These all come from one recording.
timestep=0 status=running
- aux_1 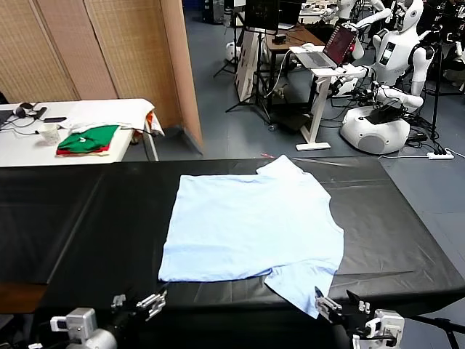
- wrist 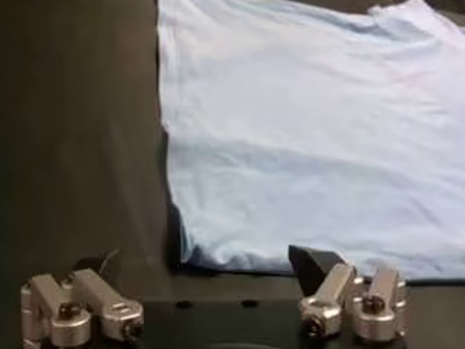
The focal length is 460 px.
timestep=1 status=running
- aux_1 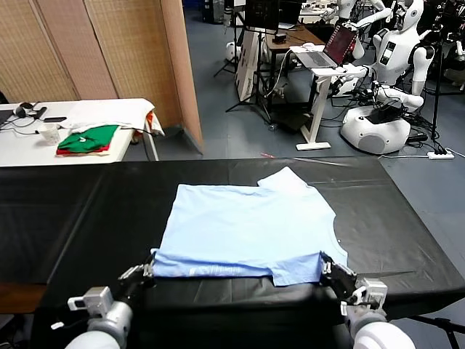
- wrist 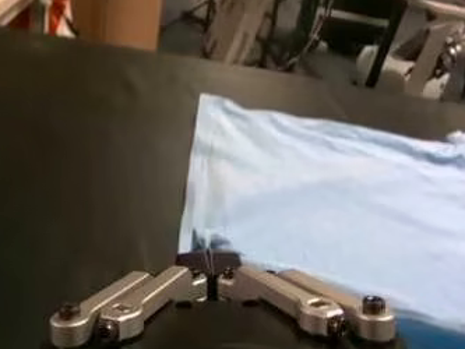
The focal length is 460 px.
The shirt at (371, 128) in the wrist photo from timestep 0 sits 17 inches from the camera.
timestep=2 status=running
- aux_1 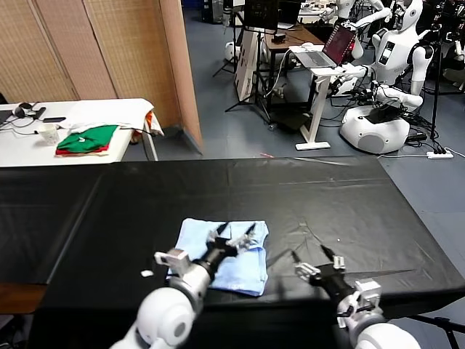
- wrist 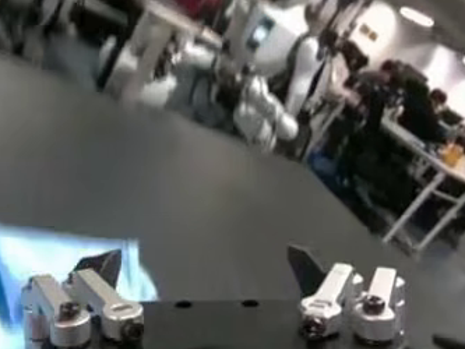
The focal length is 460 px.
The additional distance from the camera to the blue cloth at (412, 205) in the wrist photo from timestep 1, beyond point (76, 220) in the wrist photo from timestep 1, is 4 inches.
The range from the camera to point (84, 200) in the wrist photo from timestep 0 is 12 inches.
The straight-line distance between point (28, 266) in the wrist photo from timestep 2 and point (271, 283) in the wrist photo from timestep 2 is 10 inches.
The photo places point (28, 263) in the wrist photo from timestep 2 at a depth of 12 inches.
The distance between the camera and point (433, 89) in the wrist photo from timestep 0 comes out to 21 inches.
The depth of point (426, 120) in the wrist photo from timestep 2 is 150 inches.
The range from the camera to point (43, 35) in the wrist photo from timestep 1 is 23 inches.
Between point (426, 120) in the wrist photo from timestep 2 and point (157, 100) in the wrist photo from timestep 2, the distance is 86 inches.
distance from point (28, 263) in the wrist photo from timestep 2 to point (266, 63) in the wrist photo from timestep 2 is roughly 71 inches
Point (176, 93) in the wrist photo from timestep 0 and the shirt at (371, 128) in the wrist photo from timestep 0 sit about 7 inches from each other.
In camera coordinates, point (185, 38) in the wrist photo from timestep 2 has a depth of 83 inches.
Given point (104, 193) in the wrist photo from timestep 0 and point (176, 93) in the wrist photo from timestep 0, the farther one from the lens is point (176, 93) in the wrist photo from timestep 0.
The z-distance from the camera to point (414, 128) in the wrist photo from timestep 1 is 23 inches.
